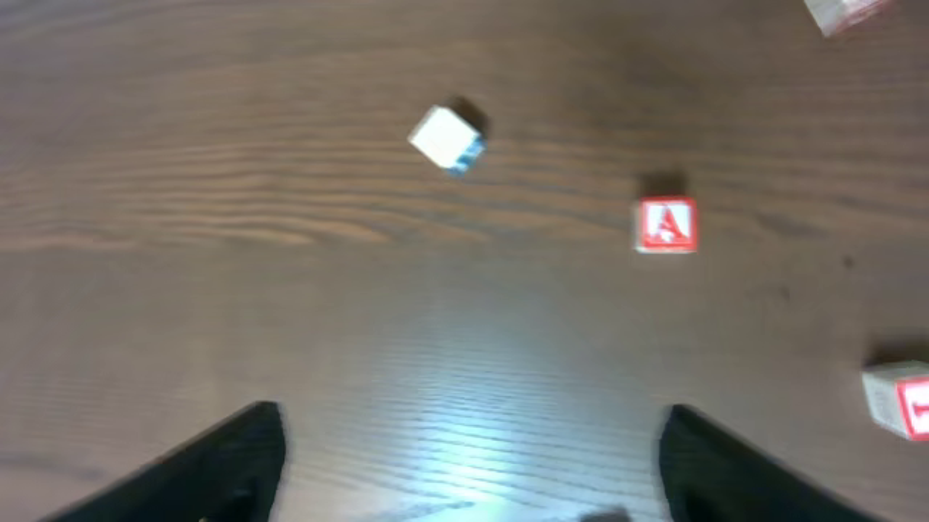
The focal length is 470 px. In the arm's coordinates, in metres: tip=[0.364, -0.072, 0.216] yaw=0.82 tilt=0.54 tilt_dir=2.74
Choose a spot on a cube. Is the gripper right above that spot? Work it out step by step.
Cube: at (894, 382)
Spot straight below the gripper: (532, 328)
Gap right in the picture ≈ 0.195 m
Gap up in the picture ≈ -0.021 m
Picture right, in the arm's axes = (cos(yaw), sin(yaw)) = (cos(0.82), sin(0.82)) = (0.682, 0.731)
Picture up, in the arm's axes = (-sin(yaw), cos(yaw)) = (-0.731, 0.682)
Move = gap right * picture right + gap up * picture up = 0.195 * (0.682, 0.731) + (-0.021) * (-0.731, 0.682) = (0.148, 0.128) m
New position = tip + move = (0.364, -0.072) + (0.148, 0.128) = (0.512, 0.056) m
Distance to move = sqrt(0.148^2 + 0.128^2) = 0.196 m
Lined up (within 0.02 m)? 0.196 >= 0.02, so no
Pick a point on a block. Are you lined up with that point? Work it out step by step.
Block: at (665, 215)
Spot straight below the gripper: (532, 328)
Gap right in the picture ≈ 0.077 m
Gap up in the picture ≈ 0.069 m
Picture right, in the arm's axes = (cos(yaw), sin(yaw)) = (cos(0.82), sin(0.82)) = (0.682, 0.731)
Picture up, in the arm's axes = (-sin(yaw), cos(yaw)) = (-0.731, 0.682)
Move = gap right * picture right + gap up * picture up = 0.077 * (0.682, 0.731) + 0.069 * (-0.731, 0.682) = (0.002, 0.103) m
New position = tip + move = (0.364, -0.072) + (0.002, 0.103) = (0.366, 0.031) m
Distance to move = sqrt(0.002^2 + 0.103^2) = 0.103 m
Lined up (within 0.02 m)? 0.103 >= 0.02, so no
